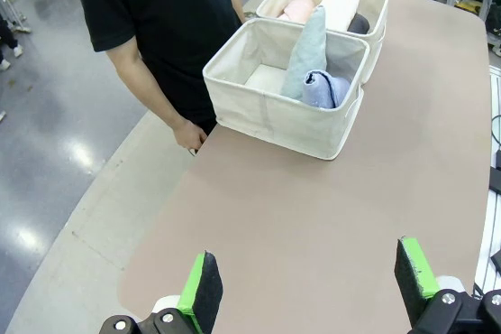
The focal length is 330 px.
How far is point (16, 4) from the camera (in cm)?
375.4
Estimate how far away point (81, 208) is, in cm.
162.2
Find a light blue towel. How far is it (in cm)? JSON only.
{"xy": [324, 91], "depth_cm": 51.2}
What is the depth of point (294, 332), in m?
0.47
